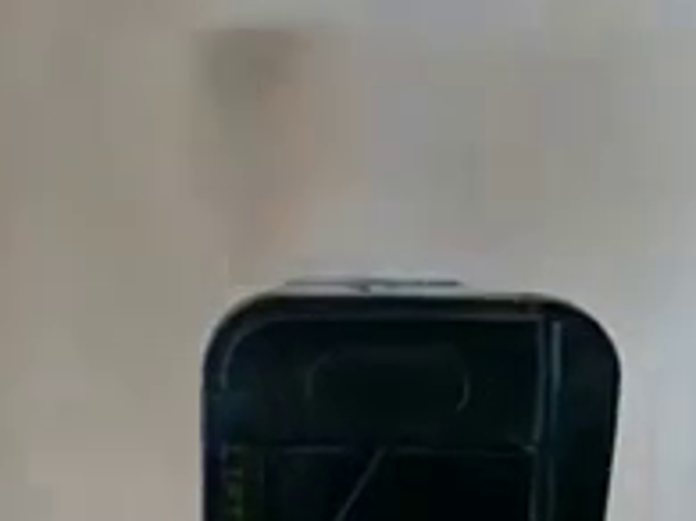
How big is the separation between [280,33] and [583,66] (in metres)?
0.073

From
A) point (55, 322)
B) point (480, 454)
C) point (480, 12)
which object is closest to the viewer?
point (480, 454)

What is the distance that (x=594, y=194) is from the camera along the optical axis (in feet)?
0.929

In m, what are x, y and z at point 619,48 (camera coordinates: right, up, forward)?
(0.061, 0.048, 0.277)

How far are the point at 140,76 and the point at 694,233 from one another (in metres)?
0.141

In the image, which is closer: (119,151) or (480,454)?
(480,454)

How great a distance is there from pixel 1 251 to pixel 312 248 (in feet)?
0.283

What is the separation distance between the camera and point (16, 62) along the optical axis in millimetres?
301

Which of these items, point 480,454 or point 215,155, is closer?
point 480,454

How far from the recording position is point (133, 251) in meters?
0.305

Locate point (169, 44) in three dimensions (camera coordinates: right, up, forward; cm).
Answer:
(-4.5, 5.3, 29.4)

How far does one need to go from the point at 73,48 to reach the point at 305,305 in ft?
0.763

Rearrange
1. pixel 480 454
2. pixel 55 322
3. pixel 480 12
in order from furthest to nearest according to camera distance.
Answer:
pixel 55 322
pixel 480 12
pixel 480 454

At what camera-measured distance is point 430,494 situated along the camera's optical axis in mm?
81

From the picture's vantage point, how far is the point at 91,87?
11.78 inches

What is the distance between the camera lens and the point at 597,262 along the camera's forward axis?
0.286 metres

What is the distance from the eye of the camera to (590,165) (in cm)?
28.2

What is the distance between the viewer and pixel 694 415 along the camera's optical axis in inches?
11.34

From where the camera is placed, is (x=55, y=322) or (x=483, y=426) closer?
(x=483, y=426)

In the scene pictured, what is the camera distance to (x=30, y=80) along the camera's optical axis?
0.990ft

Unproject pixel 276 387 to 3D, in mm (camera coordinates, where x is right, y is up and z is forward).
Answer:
(-5, -9, 82)

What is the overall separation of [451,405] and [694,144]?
212 millimetres

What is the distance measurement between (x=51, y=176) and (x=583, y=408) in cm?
24.4
